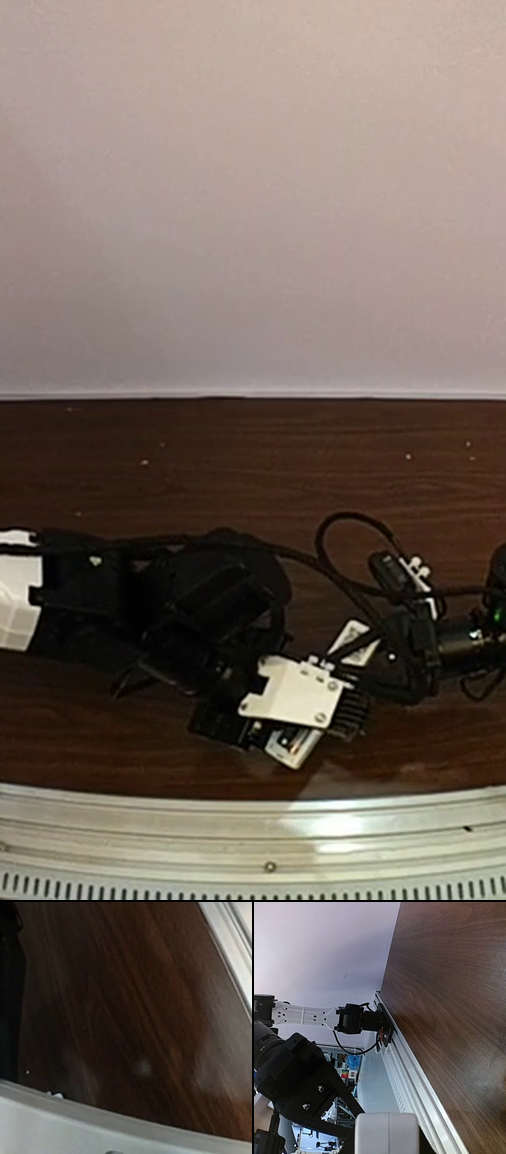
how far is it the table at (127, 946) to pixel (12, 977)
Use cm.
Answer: approx. 12 cm
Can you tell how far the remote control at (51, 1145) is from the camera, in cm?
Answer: approx. 10 cm
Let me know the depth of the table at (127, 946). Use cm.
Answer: approx. 23 cm
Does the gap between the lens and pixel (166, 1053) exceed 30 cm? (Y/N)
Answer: N
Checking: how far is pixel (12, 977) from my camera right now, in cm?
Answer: approx. 12 cm
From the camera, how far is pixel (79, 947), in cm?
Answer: approx. 25 cm
